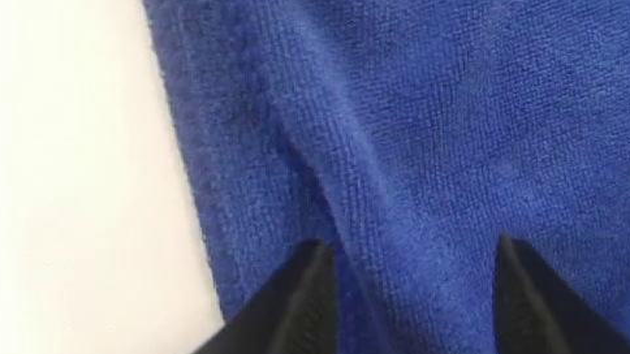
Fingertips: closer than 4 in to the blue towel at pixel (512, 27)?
yes
